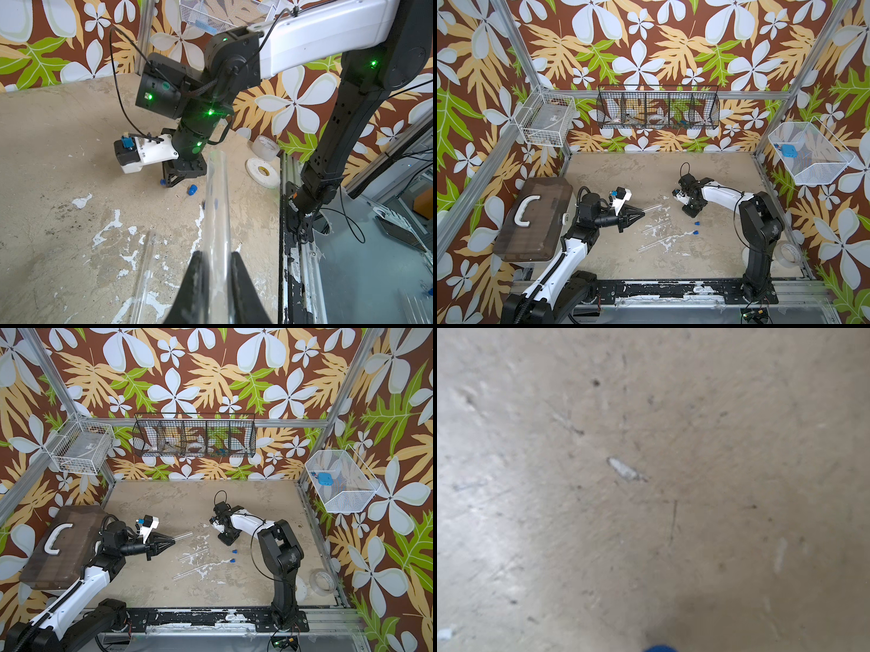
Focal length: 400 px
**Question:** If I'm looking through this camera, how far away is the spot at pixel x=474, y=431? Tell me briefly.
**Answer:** From where the picture was taken, the spot at pixel x=474, y=431 is about 81 mm away.

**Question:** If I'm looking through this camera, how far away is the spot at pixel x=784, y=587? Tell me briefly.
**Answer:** From where the picture was taken, the spot at pixel x=784, y=587 is about 102 mm away.

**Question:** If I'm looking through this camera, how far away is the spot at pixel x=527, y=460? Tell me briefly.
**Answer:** From where the picture was taken, the spot at pixel x=527, y=460 is about 84 mm away.

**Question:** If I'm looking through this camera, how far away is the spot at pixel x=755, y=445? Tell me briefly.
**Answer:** From where the picture was taken, the spot at pixel x=755, y=445 is about 87 mm away.

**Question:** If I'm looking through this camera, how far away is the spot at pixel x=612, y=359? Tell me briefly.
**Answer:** From where the picture was taken, the spot at pixel x=612, y=359 is about 78 mm away.

